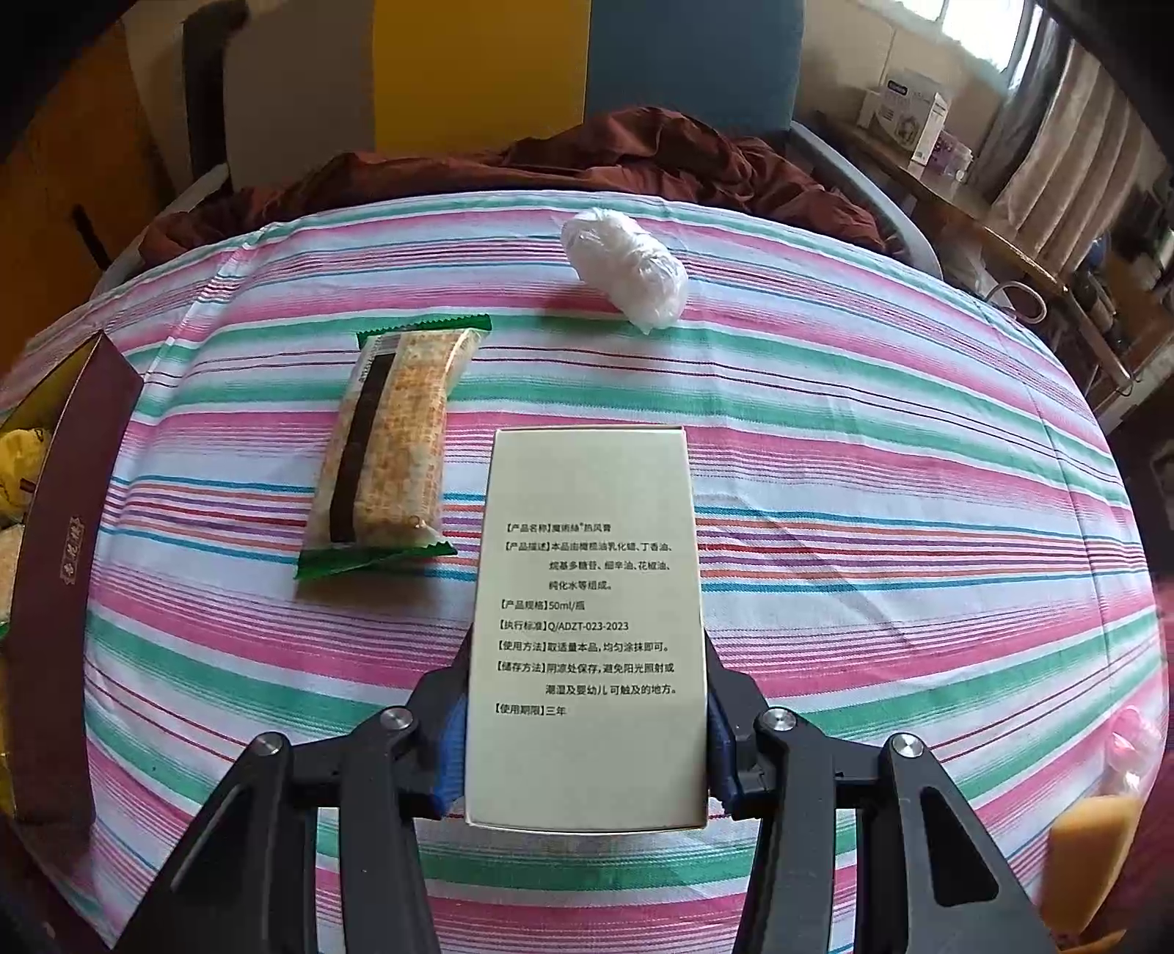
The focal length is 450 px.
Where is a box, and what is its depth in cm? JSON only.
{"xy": [588, 581], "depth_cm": 10.4}
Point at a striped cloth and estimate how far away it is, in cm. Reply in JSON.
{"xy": [919, 534], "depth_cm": 17.9}
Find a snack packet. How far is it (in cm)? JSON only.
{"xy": [376, 498], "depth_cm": 14.7}
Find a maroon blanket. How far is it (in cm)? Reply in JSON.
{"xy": [646, 150], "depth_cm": 37.3}
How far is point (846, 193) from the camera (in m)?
0.452
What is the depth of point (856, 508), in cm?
18.2
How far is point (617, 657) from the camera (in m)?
0.094
